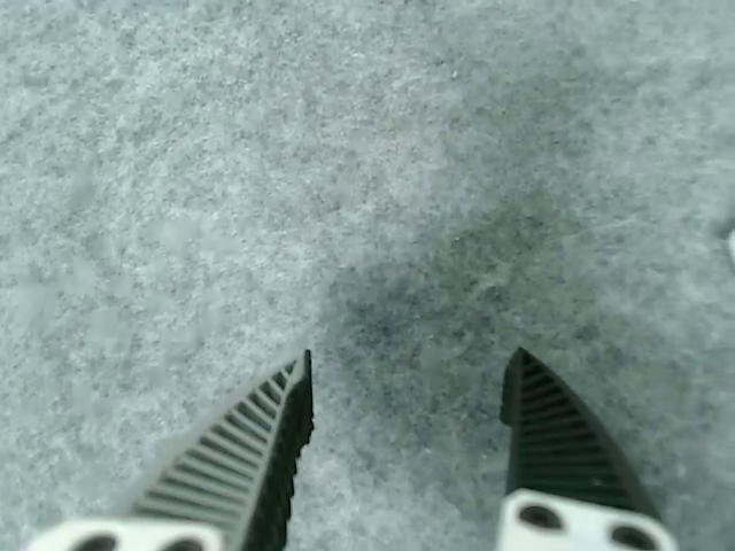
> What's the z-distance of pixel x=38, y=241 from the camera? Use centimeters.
15.0 cm.
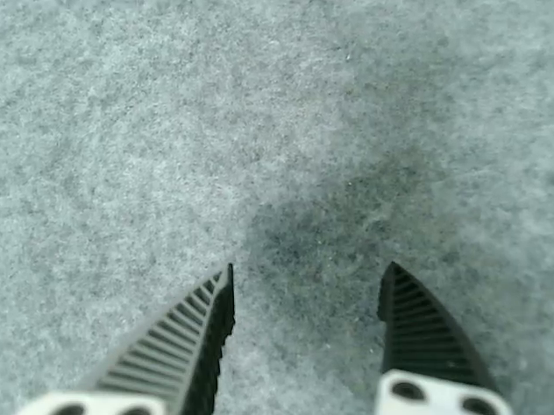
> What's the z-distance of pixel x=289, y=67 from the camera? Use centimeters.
14.2 cm.
